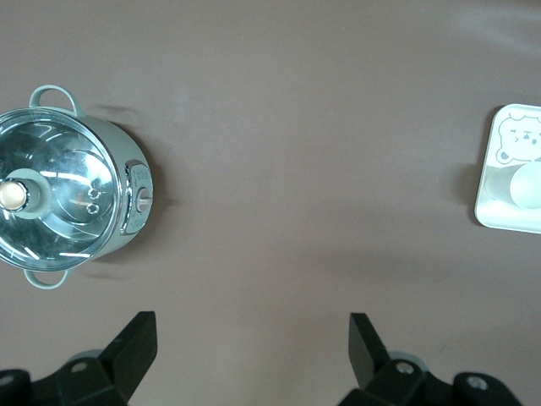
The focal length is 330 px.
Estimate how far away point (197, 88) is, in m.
0.588
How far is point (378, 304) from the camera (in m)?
0.626
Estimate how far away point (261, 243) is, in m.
0.619
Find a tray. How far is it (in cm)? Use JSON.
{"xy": [489, 212], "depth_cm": 58.5}
